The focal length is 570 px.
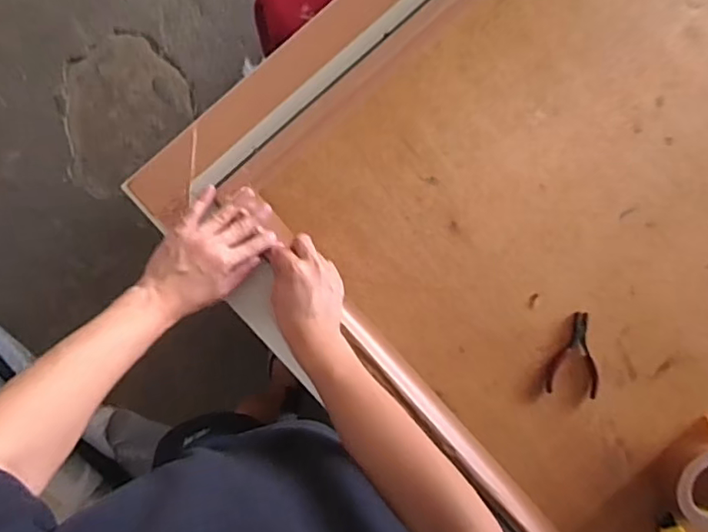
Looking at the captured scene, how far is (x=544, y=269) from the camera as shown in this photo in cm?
74.4

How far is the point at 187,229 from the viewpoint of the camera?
0.612 m

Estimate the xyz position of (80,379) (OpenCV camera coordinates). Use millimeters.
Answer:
(-233, 96, 482)

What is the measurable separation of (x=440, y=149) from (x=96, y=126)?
959 mm

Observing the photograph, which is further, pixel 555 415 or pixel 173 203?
pixel 555 415

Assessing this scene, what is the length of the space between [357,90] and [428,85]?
0.088 m

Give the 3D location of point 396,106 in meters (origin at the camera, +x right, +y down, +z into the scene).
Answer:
(0.051, -0.193, 0.699)

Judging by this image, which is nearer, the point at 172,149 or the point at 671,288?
the point at 172,149

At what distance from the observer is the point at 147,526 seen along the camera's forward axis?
0.366m

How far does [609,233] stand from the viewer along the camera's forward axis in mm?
749

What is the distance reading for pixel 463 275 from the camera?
73.3cm

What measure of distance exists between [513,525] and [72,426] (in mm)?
570

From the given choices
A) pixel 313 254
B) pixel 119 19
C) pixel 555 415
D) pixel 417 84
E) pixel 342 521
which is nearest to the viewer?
pixel 342 521

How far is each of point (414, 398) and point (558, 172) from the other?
1.111ft

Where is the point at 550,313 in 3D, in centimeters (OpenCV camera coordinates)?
(25.5, 6.2, 75.1)

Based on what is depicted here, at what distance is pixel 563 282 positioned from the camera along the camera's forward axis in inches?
29.44

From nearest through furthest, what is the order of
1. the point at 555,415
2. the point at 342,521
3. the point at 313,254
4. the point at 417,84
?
1. the point at 342,521
2. the point at 313,254
3. the point at 417,84
4. the point at 555,415

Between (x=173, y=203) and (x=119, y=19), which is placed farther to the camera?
(x=119, y=19)

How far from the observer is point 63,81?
4.304 ft

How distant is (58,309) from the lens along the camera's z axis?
4.384 ft

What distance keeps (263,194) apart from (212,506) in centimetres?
37.9

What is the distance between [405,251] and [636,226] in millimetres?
304

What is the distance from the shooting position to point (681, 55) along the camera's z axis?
73.4 cm
